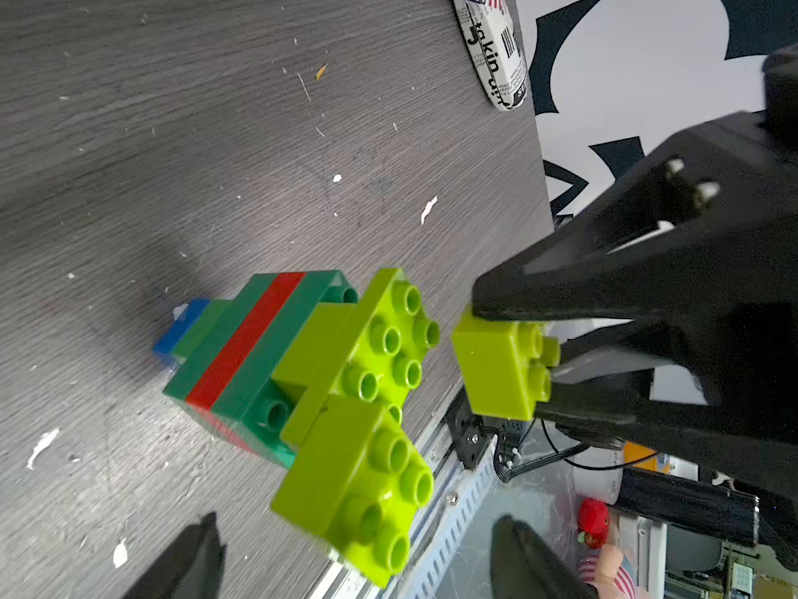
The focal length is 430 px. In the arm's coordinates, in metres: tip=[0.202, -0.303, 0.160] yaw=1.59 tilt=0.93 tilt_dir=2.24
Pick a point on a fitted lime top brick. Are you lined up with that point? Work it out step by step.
Fitted lime top brick: pixel (355, 495)
Where the gripper would land if it went straight down: (348, 549)
Gap right in the image ≈ 0.003 m
Gap up in the image ≈ 0.011 m
Image right, in the arm's axes = (cos(yaw), sin(yaw)) = (cos(1.59), sin(1.59)) = (-0.019, 1.000)
Image up, in the arm's axes = (-sin(yaw), cos(yaw)) = (-1.000, -0.019)
Move = gap right × image right + gap up × image up = 0.003 × (-0.019, 1.000) + 0.011 × (-1.000, -0.019) = (-0.011, 0.003) m
Goal = tip + move = (0.202, -0.303) + (-0.011, 0.003) = (0.191, -0.300) m
Length of the move = √((-0.011)² + 0.003²) = 0.011 m
Lined up (within 0.02 m)? 0.011 < 0.02, so yes
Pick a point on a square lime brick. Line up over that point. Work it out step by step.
Square lime brick: pixel (500, 361)
Where the gripper would land if it went straight down: (348, 549)
Gap right in the image ≈ 0.054 m
Gap up in the image ≈ 0.036 m
Image right, in the arm's axes = (cos(yaw), sin(yaw)) = (cos(1.59), sin(1.59)) = (-0.019, 1.000)
Image up, in the arm's axes = (-sin(yaw), cos(yaw)) = (-1.000, -0.019)
Move = gap right × image right + gap up × image up = 0.054 × (-0.019, 1.000) + 0.036 × (-1.000, -0.019) = (-0.037, 0.053) m
Goal = tip + move = (0.202, -0.303) + (-0.037, 0.053) = (0.165, -0.250) m
Length of the move = √((-0.037)² + 0.053²) = 0.065 m
Lined up already (within 0.02 m)? 0.065 ≥ 0.02, so no
